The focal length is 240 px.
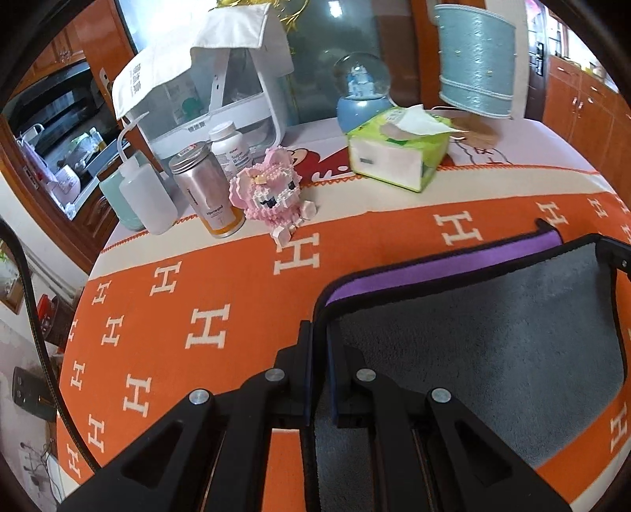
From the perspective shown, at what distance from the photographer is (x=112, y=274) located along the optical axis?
1.014ft

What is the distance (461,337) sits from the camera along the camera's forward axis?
14.3cm

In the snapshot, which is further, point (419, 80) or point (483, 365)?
point (419, 80)

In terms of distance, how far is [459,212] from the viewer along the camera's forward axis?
0.766 feet

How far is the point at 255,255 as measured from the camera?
10.08 inches

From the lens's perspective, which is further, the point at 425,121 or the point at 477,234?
the point at 425,121

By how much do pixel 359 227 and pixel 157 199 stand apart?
0.967 ft

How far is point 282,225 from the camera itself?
0.255m

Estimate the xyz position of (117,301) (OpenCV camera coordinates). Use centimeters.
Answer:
(-28.9, 5.1, 26.7)

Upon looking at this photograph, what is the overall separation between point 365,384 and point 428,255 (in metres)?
0.173

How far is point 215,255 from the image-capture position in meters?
0.270

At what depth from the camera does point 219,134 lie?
0.897ft

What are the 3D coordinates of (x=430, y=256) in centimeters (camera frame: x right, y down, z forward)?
(10.5, -1.0, 20.2)

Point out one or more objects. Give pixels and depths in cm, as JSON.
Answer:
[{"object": "towel", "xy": [493, 331], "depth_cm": 13.8}, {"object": "metal can", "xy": [207, 189], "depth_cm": 23.3}]

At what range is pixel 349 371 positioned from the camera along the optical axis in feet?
0.271

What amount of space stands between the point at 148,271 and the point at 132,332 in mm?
93

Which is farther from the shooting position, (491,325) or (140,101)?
(140,101)

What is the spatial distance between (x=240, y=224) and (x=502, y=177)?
1.223ft
